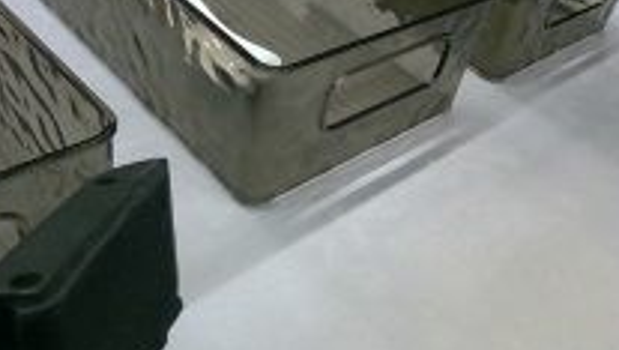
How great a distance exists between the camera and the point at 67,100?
0.23 m

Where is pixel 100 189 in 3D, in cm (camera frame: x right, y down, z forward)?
(-2.8, 0.2, 9.1)

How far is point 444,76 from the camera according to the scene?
33.6 cm

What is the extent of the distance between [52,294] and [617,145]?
0.37 meters

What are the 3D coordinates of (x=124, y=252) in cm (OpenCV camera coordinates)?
(-2.3, 1.0, 8.3)

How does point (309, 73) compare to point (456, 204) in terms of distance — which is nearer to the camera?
point (309, 73)

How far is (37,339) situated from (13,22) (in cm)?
20.2

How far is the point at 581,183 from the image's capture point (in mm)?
341

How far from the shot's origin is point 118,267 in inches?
3.20

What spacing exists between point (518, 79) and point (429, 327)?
211 mm

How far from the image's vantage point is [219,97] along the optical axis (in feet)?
0.89

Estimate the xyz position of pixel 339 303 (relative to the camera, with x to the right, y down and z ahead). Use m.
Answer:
(0.013, 0.052, 0.263)

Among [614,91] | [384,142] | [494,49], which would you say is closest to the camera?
[384,142]

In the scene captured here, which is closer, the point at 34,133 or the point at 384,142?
the point at 34,133

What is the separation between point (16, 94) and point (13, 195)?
0.297 feet

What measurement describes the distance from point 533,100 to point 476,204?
0.11 m

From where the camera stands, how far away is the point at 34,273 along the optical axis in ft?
0.23

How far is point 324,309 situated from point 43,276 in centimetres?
19.8

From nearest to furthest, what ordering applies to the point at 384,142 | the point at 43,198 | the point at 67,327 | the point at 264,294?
the point at 67,327 < the point at 43,198 < the point at 264,294 < the point at 384,142

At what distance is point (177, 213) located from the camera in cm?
28.7

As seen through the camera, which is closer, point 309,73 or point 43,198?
point 43,198

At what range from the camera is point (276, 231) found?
0.29 m

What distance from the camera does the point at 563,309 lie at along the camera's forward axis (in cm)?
27.7
